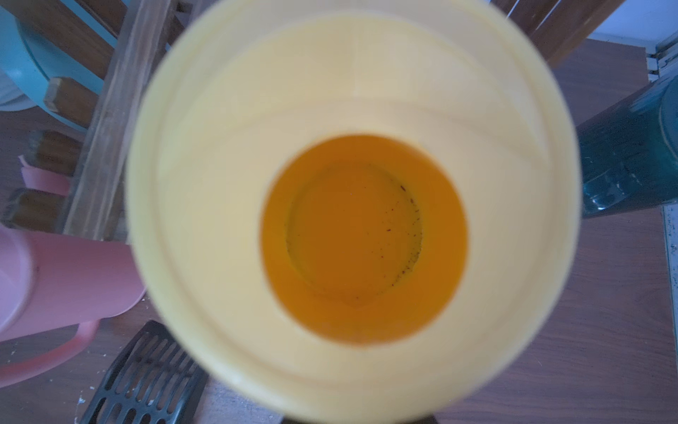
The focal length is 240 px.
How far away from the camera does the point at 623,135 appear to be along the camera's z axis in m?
0.176

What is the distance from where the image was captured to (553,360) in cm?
28.7

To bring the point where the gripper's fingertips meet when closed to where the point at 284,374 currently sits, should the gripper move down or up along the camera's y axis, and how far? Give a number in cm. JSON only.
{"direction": "up", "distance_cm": 1.8}

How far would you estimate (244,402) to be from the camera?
276mm

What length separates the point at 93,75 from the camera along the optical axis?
18.1 cm

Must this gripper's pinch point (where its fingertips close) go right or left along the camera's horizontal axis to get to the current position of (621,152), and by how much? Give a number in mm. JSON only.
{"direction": "right", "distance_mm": 201}

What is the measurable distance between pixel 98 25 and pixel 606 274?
57.4cm

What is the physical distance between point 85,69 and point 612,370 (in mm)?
599

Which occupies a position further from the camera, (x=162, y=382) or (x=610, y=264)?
(x=610, y=264)

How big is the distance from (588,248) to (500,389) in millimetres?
206

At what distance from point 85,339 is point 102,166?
0.216m

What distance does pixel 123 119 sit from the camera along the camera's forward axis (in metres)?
0.170

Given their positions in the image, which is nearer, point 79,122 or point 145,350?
point 79,122

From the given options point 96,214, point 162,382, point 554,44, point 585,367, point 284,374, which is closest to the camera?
point 284,374

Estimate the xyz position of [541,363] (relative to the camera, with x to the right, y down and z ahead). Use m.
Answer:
(0.229, 0.169, 0.285)

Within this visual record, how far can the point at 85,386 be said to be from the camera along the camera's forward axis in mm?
282

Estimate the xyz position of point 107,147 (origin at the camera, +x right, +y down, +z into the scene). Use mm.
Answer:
(-172, -43, 167)

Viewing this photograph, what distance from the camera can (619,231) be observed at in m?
0.316

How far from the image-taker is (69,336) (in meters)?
0.284

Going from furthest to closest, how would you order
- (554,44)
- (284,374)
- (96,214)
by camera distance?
(96,214)
(554,44)
(284,374)

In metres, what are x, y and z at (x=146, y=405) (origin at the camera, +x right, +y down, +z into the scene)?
(-0.217, 0.189, 0.250)

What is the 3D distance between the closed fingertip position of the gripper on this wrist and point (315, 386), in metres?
0.046

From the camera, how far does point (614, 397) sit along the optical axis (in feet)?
0.921

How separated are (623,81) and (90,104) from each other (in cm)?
63.8

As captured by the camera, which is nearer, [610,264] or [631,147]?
[631,147]

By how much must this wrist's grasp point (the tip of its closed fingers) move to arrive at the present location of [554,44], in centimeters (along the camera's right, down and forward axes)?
(9.6, -12.6, 1.8)

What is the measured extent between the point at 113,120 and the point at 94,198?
5.3 centimetres
